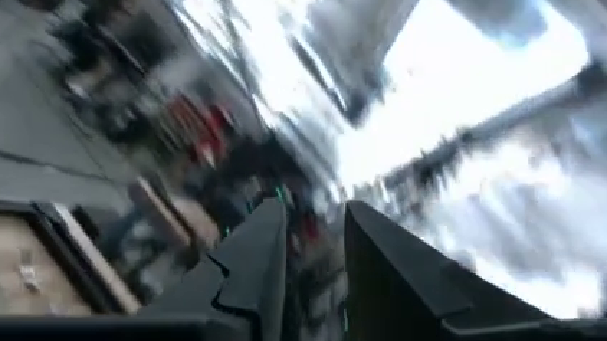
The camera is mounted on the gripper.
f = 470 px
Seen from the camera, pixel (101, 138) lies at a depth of 455 cm.
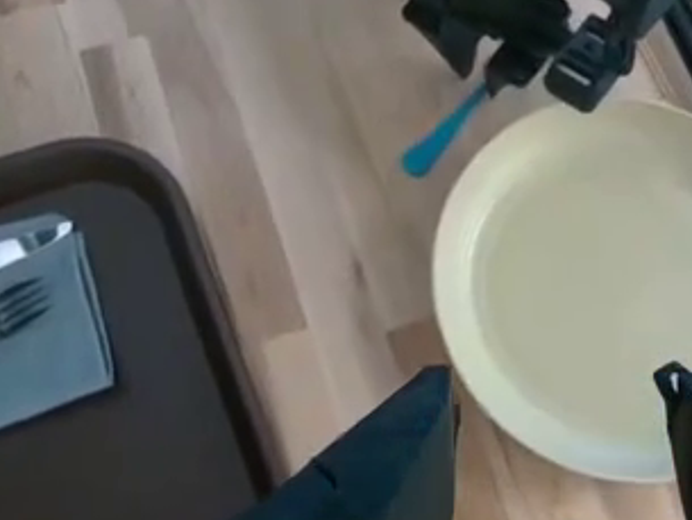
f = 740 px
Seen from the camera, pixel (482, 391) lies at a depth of 44 cm.
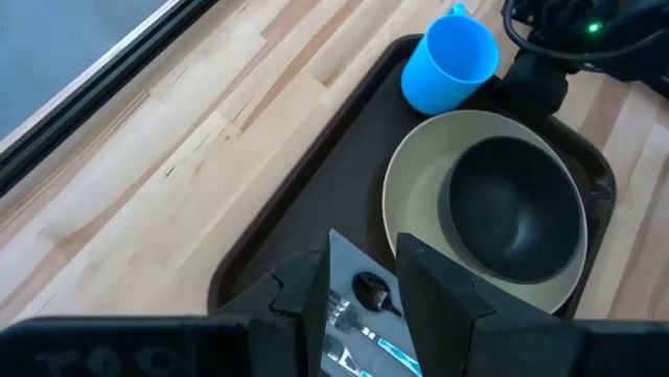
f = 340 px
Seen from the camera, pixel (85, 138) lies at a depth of 37 cm.
